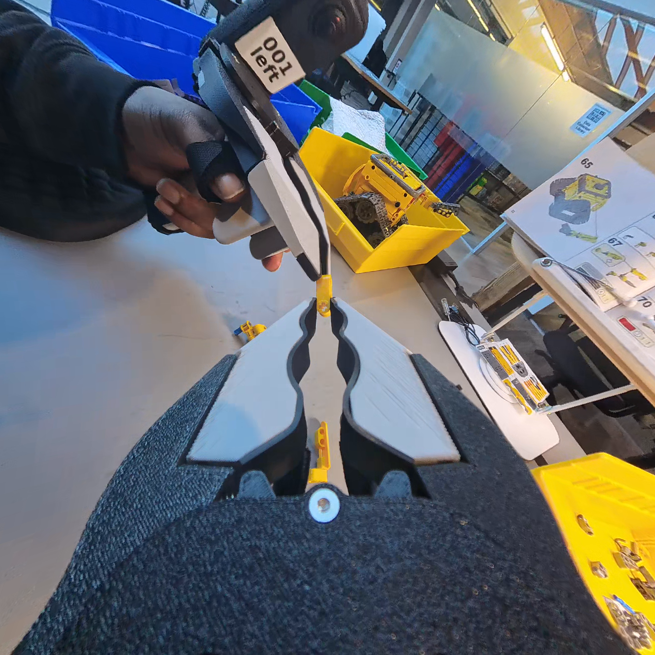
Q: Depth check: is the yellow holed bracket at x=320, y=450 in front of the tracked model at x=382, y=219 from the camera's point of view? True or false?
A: True
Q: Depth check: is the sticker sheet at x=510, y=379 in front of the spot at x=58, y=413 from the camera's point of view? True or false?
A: False
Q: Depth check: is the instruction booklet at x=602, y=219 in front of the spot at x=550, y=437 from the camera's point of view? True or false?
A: True
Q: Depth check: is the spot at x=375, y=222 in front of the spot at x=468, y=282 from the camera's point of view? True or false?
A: True
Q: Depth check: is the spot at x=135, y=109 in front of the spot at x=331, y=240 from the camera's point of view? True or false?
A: True
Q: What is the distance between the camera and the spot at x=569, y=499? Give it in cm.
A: 31.3
